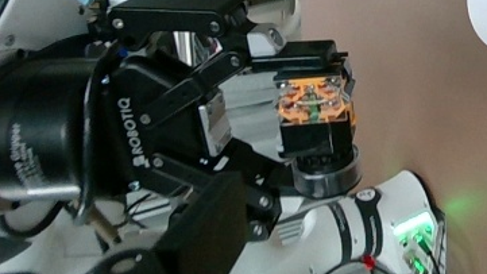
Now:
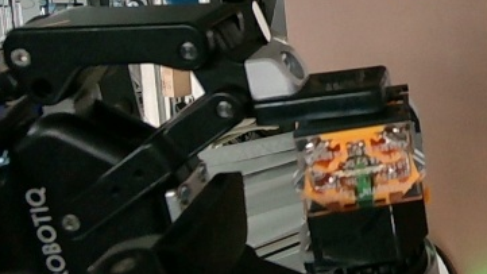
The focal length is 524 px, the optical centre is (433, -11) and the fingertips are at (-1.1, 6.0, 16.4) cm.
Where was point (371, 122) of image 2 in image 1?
[319, 74]
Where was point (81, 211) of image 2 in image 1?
[151, 113]
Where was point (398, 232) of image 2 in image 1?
[332, 139]
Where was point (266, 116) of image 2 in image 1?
[258, 67]
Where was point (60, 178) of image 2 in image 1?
[138, 93]
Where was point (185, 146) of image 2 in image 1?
[211, 80]
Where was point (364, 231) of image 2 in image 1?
[313, 136]
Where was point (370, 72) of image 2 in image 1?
[322, 44]
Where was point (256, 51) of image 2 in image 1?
[254, 28]
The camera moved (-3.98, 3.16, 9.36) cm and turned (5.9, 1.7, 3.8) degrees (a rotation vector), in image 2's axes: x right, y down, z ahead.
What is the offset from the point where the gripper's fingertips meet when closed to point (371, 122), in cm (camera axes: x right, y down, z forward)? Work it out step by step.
Same point in image 1: (319, 74)
Lens distortion: small
Without the rotation = (319, 74) rotated by (-5.9, -1.7, -3.8) degrees = (308, 139)
Parallax in x = 308 − 371 = -63 px
Pixels from centre = 308 − 433 = -125 px
Depth = (focal length × move right − pixels from centre × move ahead) / parallax = (524 × (-3.98) − (-125) × 9.36) / (-63) = (-2085.52 − (-1170)) / (-63) = -915.52 / (-63) = 14.5 cm
Right of the camera = (x − centre x) × depth / focal length = (371 − 433) × 14.5 / 524 = -1.7 cm
Down from the camera = (y − centre y) × depth / focal length = (122 − (-11)) × 14.5 / 524 = 3.7 cm
From the fingertips = (right, down, depth) − fingertips = (-1.7, 3.7, 14.5) − (-1.1, 6.0, 16.4) = (-0.6, -2.3, -1.9) cm
Between the fingers? no
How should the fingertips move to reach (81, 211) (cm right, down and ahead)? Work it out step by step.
Same point in image 1: (151, 113)
Lens distortion: small
Without the rotation = (151, 113) rotated by (-5.9, -1.7, -3.8) degrees = (132, 194)
Parallax in x = 132 − 81 = 51 px
Pixels from centre = 132 − 433 = -301 px
Depth = (focal length × move right − pixels from centre × move ahead) / parallax = (524 × (-3.98) − (-301) × 9.36) / 51 = (-2085.52 − (-2817.36)) / 51 = 731.84 / 51 = 14.3 cm
Right of the camera = (x − centre x) × depth / focal length = (81 − 433) × 14.3 / 524 = -9.6 cm
Down from the camera = (y − centre y) × depth / focal length = (211 − (-11)) × 14.3 / 524 = 6.1 cm
From the fingertips = (right, down, depth) − fingertips = (-9.6, 6.1, 14.3) − (-1.1, 6.0, 16.4) = (-8.5, 0.1, -2.1) cm
Between the fingers? no
